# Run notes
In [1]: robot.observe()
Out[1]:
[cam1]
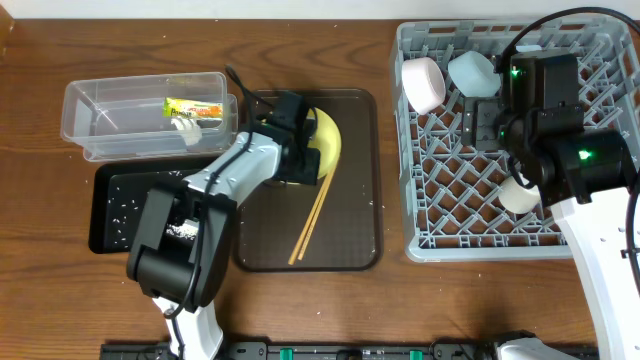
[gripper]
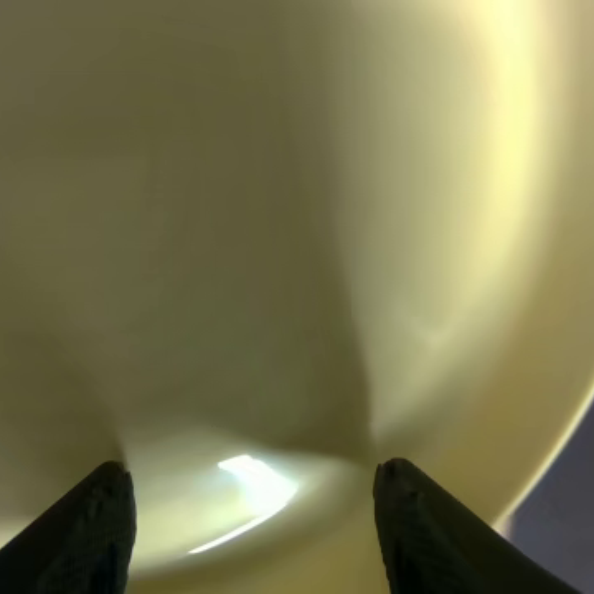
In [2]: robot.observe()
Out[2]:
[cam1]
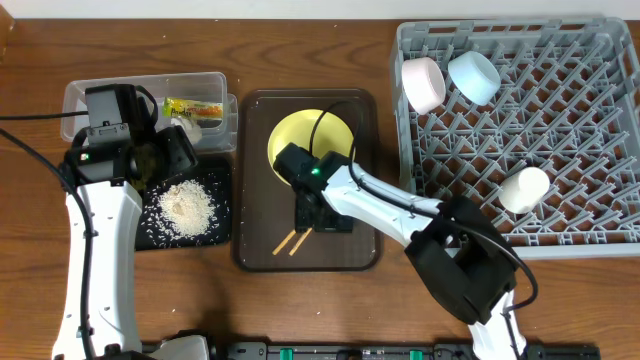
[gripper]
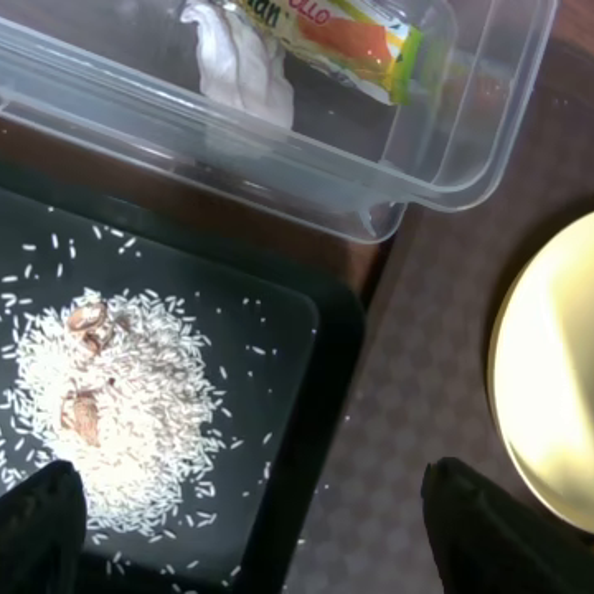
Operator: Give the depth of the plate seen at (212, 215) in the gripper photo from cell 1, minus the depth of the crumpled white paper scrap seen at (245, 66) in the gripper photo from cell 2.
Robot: -153 millimeters
